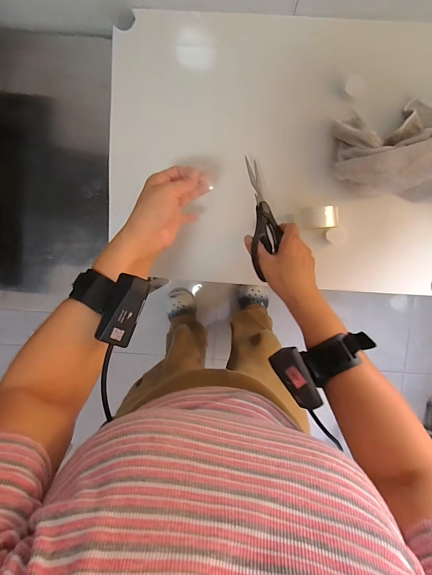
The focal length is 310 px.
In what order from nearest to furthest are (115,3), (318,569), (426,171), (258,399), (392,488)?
1. (318,569)
2. (392,488)
3. (258,399)
4. (426,171)
5. (115,3)

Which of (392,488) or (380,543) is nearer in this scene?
(380,543)

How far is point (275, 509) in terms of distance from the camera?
0.673 ft

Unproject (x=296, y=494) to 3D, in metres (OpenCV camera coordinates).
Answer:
(0.055, 0.143, 0.217)

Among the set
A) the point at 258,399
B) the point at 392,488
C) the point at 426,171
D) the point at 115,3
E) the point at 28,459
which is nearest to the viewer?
the point at 28,459

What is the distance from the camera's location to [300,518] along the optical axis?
0.20 meters

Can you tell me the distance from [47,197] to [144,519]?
0.54m

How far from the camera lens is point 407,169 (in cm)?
45.7

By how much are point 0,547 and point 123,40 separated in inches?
23.87

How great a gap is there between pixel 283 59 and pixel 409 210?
0.34 meters

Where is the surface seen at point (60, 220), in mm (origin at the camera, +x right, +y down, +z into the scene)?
(-284, -123, 562)

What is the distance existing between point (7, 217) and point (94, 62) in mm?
320

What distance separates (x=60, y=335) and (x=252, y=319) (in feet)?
2.71

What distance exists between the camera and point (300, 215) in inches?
18.52

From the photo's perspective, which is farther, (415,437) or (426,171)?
(426,171)

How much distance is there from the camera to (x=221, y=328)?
4.279 ft

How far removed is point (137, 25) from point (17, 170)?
0.993 feet

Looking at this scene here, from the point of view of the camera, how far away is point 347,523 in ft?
0.67

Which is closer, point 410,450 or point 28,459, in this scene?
point 28,459

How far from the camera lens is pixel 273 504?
0.21 metres

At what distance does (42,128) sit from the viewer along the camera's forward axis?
1.731 ft

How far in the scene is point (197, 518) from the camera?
7.52 inches

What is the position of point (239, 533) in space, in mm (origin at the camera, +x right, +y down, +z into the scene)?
(14, 149, 190)
